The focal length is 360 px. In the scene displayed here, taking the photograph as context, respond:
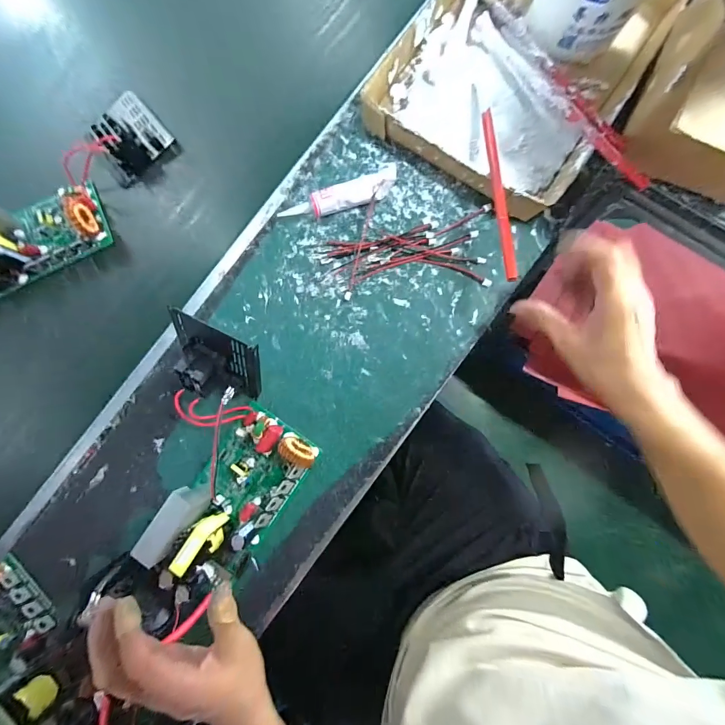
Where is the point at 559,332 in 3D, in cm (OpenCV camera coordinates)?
(17.1, -2.6, 31.0)

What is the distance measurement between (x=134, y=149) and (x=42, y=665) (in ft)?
1.86

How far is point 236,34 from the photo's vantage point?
48.51 inches

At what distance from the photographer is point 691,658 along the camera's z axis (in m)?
0.85

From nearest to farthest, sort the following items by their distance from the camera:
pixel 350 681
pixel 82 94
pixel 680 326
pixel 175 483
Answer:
pixel 175 483 → pixel 350 681 → pixel 680 326 → pixel 82 94

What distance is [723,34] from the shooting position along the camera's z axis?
0.26m

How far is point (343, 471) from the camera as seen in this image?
0.38 meters

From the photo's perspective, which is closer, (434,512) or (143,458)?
(143,458)

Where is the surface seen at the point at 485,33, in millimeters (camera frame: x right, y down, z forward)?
(139, -374, 407)

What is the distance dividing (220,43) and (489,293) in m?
1.45

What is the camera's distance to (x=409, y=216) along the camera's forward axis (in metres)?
0.40

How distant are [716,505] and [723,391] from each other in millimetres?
724

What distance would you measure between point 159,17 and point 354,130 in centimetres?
121.1

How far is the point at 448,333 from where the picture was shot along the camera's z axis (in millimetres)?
386

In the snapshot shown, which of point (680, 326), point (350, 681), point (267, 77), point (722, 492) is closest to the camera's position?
point (722, 492)

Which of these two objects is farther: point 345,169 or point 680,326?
point 680,326

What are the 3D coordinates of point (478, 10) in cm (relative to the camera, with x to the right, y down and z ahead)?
(13.3, -40.3, 41.1)

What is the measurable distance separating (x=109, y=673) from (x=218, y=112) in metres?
1.61

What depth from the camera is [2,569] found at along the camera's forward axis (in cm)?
38.7

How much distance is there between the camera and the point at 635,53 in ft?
1.34

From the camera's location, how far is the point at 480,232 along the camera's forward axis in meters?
0.39

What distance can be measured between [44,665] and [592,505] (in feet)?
3.85

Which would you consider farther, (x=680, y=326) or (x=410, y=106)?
(x=680, y=326)
